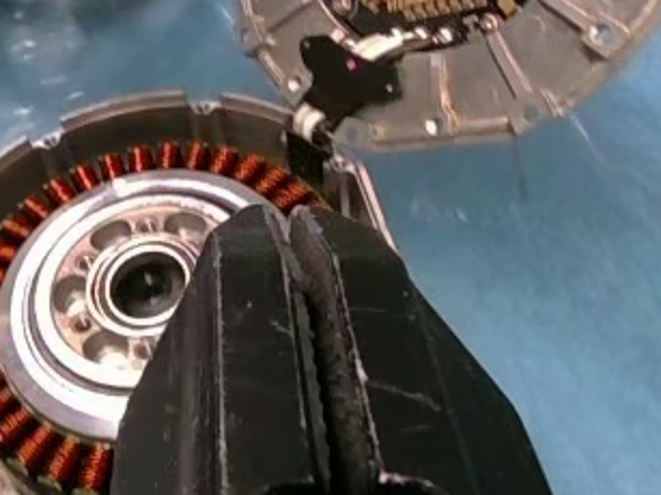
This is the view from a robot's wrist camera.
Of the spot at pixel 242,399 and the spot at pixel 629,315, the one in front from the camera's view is the spot at pixel 242,399.
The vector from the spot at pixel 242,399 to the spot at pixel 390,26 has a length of 0.121 m.
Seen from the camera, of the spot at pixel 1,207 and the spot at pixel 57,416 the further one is the spot at pixel 1,207.
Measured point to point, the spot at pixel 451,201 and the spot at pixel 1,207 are 0.101 m apart.
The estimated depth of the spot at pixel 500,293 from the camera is 0.189 m.
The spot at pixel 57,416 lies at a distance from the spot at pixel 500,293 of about 0.095 m.
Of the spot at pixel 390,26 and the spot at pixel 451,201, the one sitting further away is the spot at pixel 451,201.
